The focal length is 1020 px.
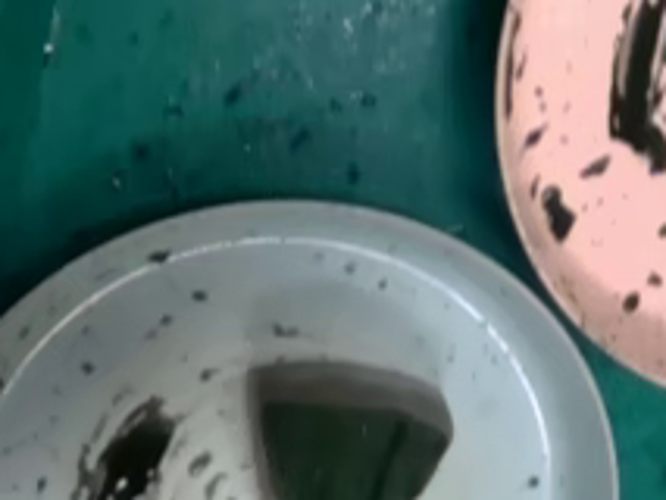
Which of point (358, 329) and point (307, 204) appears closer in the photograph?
point (307, 204)

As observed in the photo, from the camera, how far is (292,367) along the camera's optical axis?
27.4 centimetres

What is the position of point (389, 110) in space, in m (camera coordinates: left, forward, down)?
(-0.015, 0.263, -0.036)

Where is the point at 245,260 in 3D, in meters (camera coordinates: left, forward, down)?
(0.022, 0.264, 0.003)

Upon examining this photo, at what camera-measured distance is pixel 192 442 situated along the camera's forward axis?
10.79 inches

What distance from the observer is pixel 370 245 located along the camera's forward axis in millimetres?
266

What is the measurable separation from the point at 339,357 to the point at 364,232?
37mm

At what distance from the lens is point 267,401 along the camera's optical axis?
261 mm

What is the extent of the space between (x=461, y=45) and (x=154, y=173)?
0.085 m

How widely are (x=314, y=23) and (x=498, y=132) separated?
0.178ft

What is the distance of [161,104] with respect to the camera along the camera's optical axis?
0.253 metres

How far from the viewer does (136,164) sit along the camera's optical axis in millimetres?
256

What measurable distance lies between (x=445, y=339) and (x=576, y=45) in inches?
3.39

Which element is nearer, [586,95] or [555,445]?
[586,95]

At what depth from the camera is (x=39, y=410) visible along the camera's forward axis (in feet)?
0.869

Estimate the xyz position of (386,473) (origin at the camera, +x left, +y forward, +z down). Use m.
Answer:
(-0.013, 0.250, 0.055)

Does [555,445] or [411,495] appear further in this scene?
[555,445]

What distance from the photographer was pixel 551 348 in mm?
270

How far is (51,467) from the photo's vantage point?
269mm

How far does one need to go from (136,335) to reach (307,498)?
0.198 ft

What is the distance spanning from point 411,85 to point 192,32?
5.7 cm
